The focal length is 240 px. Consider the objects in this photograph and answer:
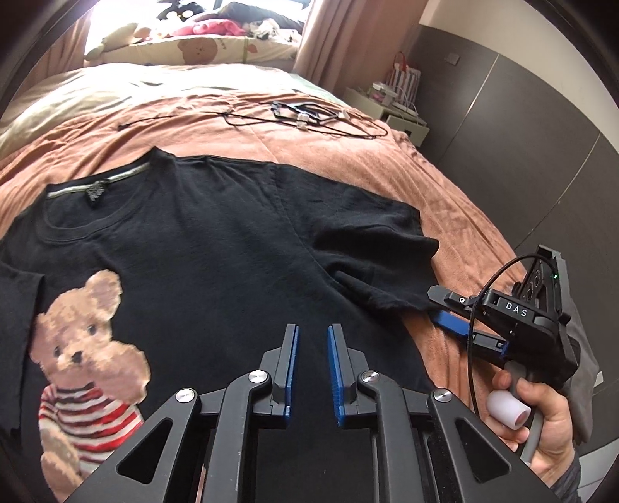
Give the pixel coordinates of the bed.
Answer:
(445, 186)

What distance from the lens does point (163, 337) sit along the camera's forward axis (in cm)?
15.1

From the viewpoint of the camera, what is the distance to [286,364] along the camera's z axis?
0.09 m

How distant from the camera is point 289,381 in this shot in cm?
7.8

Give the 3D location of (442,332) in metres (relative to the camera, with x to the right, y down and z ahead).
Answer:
(0.138, 0.069, 0.218)

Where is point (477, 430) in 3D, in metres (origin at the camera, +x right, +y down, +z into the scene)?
(0.049, 0.048, 0.045)

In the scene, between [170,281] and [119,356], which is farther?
[170,281]

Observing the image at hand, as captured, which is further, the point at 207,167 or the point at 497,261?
the point at 497,261

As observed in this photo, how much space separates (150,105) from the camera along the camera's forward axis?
1.120 feet

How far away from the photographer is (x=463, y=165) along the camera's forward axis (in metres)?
1.08

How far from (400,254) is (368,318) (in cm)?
9.0

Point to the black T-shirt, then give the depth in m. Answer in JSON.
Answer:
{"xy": [217, 240], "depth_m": 0.211}

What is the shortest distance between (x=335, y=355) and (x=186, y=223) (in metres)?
0.20

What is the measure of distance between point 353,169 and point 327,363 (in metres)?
0.27

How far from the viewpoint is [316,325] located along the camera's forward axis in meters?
0.19

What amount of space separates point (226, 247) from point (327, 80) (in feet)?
4.34

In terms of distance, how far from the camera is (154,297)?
16.5 centimetres

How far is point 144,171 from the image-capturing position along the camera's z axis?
223 mm

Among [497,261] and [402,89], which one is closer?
[497,261]
